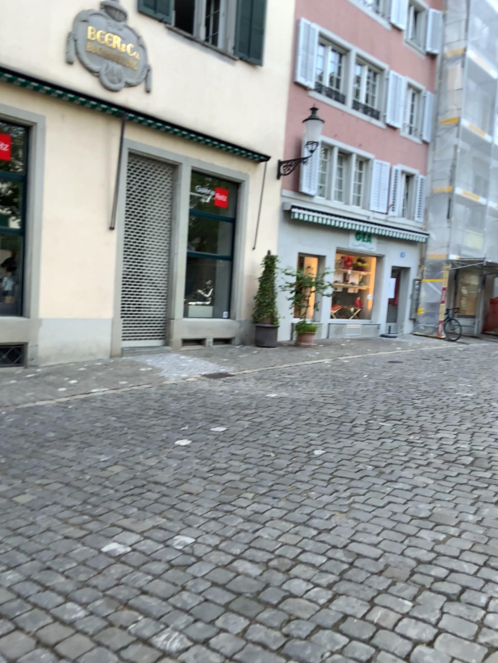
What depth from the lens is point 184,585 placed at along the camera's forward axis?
2.54 metres

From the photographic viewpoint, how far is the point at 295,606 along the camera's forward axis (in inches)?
92.8

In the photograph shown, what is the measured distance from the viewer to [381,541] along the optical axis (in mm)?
2945

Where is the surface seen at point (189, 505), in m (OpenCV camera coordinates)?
(-0.39, 1.12, 3.50)

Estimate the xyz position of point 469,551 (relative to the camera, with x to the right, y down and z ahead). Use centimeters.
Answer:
(113, 115, 283)

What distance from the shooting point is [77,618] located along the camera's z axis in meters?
2.30

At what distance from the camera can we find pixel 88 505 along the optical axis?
3527 mm

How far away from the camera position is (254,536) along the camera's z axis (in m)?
3.03

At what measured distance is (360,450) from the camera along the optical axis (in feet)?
15.1

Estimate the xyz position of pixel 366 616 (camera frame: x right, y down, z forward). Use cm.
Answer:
(48, 119, 227)

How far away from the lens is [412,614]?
229 cm

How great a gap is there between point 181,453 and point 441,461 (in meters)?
2.11

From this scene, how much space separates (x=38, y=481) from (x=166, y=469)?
0.92 metres

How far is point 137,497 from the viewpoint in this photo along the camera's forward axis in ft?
12.0
